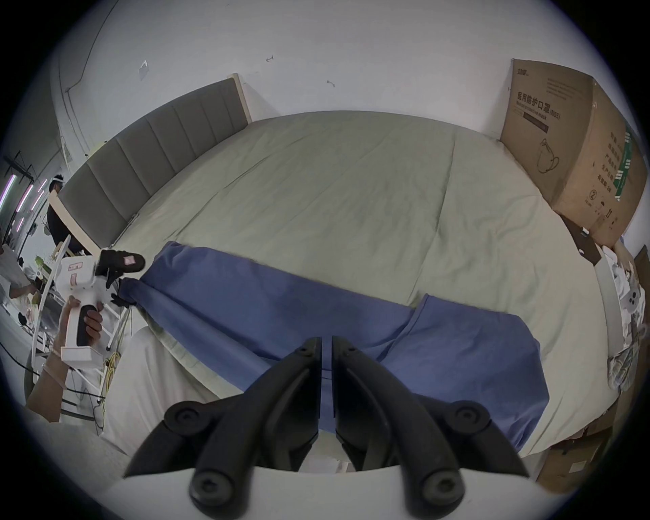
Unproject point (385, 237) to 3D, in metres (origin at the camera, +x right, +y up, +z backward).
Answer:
(0.091, 0.034, -0.278)

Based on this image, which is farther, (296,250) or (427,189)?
(427,189)

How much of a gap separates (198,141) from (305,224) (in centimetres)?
91.2

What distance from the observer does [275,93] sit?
0.834 m

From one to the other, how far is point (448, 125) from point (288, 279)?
3.288ft

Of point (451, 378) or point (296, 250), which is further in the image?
point (296, 250)

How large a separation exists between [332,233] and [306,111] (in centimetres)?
103.3

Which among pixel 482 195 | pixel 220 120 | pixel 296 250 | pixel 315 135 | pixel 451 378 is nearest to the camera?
pixel 451 378

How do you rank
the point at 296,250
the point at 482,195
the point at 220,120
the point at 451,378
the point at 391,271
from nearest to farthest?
the point at 451,378 → the point at 391,271 → the point at 296,250 → the point at 482,195 → the point at 220,120

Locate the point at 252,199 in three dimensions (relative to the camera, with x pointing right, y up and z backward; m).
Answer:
(-0.157, 0.130, -0.383)

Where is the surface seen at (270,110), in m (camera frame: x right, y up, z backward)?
(-0.338, 0.935, -0.930)

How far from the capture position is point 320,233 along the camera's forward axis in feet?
0.984

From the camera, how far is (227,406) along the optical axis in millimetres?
51

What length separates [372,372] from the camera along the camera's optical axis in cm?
7.1

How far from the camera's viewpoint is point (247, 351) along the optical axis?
19.0cm

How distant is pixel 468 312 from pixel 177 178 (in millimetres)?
1022

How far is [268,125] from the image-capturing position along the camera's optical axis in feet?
2.666

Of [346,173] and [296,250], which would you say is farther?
[346,173]

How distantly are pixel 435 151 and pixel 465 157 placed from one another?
101mm

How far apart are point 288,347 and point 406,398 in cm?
16.6

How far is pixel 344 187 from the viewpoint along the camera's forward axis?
36.3 centimetres

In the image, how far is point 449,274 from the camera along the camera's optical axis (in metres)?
0.229

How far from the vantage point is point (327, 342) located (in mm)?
196
